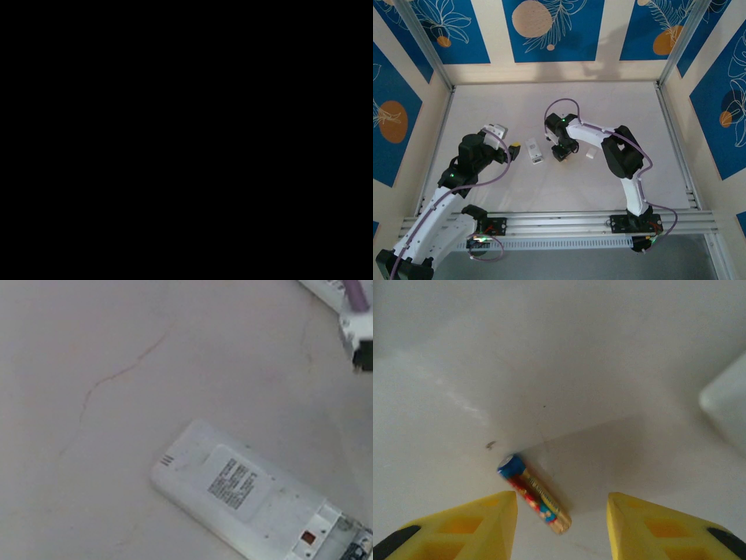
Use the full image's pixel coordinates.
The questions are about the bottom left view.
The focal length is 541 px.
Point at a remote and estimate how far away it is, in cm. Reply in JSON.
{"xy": [262, 516], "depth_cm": 30.0}
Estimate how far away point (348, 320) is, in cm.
26.4
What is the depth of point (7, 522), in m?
0.33
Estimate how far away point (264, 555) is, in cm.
29.0
